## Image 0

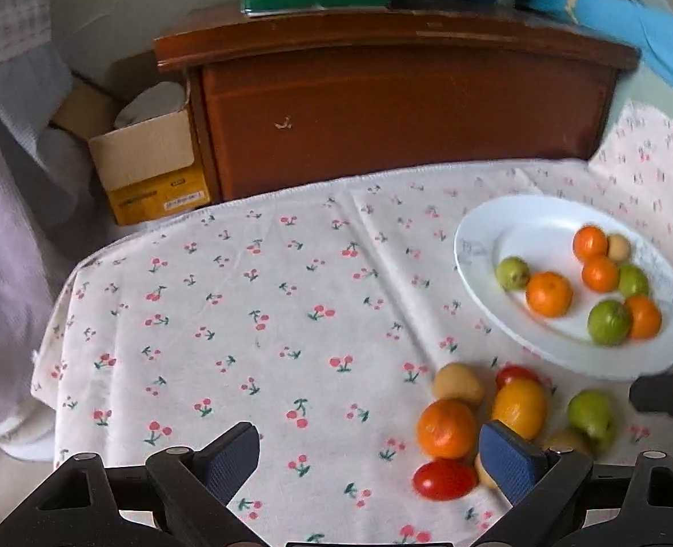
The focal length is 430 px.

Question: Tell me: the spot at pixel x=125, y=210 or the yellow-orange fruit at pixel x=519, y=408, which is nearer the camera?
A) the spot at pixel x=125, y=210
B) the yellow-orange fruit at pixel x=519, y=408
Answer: B) the yellow-orange fruit at pixel x=519, y=408

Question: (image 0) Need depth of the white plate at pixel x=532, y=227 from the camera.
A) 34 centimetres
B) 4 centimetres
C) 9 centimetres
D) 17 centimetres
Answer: A) 34 centimetres

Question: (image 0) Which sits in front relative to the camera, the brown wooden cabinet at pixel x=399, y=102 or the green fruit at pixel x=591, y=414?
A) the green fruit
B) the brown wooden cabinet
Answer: A) the green fruit

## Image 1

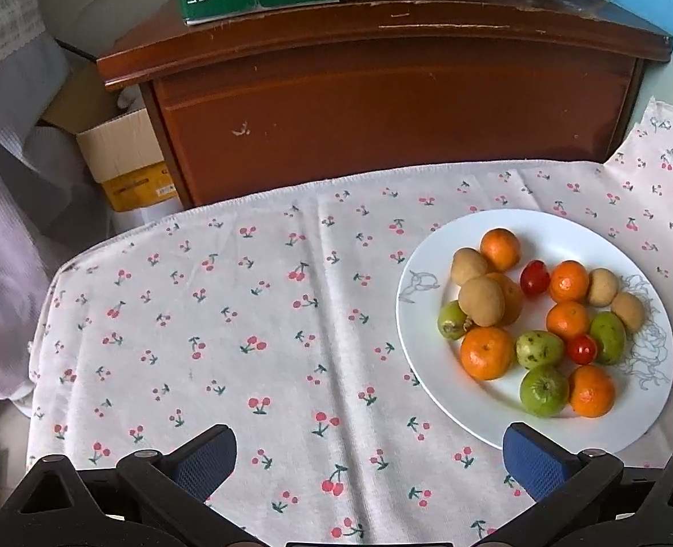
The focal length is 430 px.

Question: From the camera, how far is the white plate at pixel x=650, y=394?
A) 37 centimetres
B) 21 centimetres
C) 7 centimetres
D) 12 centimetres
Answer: B) 21 centimetres

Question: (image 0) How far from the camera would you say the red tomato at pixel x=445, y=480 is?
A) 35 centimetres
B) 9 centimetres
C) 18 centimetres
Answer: C) 18 centimetres

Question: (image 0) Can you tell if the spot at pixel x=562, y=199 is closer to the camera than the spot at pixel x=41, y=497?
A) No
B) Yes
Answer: A) No

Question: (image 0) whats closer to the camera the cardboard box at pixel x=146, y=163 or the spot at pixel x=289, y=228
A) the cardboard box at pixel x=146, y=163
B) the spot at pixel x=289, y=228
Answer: B) the spot at pixel x=289, y=228

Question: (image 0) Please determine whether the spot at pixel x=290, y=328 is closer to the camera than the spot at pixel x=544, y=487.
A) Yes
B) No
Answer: B) No

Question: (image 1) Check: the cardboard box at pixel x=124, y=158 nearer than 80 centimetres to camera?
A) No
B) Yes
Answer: B) Yes

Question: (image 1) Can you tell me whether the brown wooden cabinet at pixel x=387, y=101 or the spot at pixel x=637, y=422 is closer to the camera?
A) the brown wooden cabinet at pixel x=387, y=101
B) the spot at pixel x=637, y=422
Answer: B) the spot at pixel x=637, y=422

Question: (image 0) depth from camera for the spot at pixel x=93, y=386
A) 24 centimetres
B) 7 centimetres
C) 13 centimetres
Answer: A) 24 centimetres

